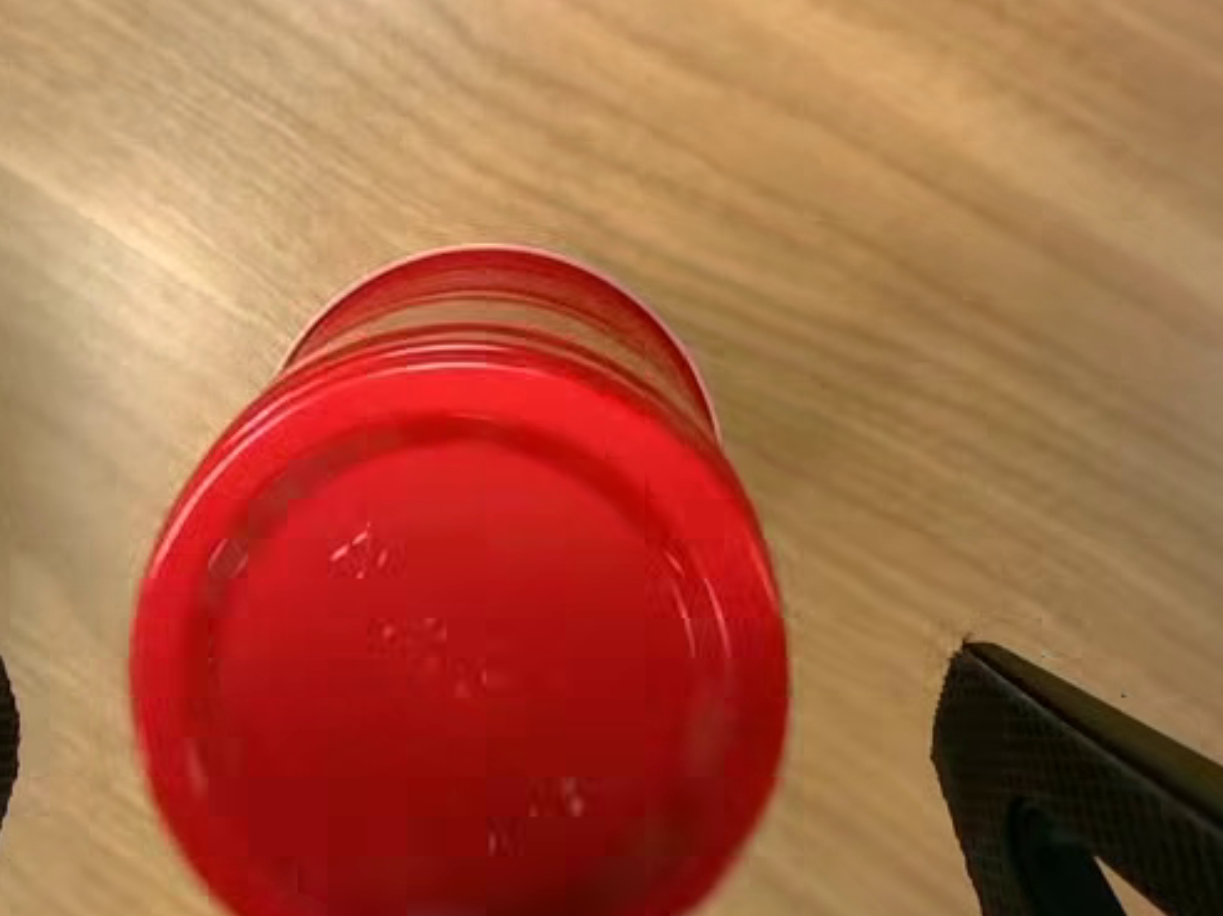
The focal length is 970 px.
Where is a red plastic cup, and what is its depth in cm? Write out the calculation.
Pixel: (462, 681)
Edges: (142, 592), (775, 592)
Size in pixels = 775 - 142 = 633 px
True size: about 5.8 cm
Distance from the camera = focal length * true size / size in pixels = 970 * 5.8 / 633 = 8.9 cm
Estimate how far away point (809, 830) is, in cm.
20.1
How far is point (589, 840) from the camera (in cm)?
8.8
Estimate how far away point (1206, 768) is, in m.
0.066
